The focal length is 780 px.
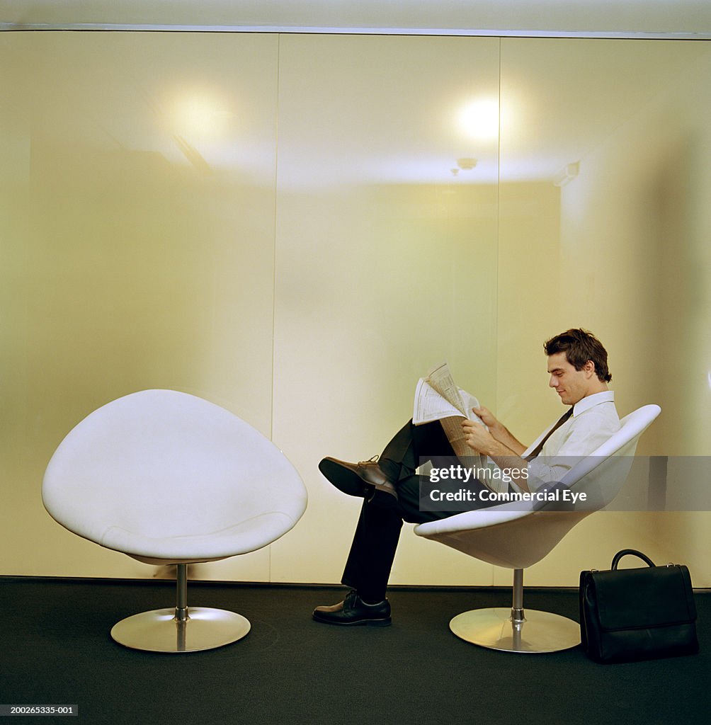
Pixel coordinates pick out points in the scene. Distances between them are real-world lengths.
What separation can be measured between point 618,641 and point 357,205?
2041 millimetres

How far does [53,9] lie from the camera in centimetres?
342

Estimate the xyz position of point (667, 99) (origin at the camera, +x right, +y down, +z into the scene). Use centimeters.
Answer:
(140, -118, 351)

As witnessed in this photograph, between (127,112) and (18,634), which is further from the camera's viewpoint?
(127,112)

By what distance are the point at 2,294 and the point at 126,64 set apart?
1.17m

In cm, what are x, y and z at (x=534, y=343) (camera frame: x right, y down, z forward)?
(79, -9, 346)

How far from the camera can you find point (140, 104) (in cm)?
351

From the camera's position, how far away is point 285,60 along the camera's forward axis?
3.49 m

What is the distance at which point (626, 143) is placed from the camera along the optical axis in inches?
138

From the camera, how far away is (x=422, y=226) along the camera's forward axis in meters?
3.47

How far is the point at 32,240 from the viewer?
349 cm

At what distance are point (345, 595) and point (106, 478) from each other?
119 centimetres

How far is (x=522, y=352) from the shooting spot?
345cm

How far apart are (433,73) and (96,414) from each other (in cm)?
207

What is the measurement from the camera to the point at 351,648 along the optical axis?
259 centimetres

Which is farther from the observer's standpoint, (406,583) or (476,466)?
(406,583)

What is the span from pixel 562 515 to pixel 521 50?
215 centimetres

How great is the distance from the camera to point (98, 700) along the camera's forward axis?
2102 mm

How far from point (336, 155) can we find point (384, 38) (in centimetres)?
57

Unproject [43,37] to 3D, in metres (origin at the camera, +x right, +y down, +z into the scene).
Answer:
(-1.40, -1.46, 3.53)

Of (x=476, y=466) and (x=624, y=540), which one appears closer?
(x=476, y=466)
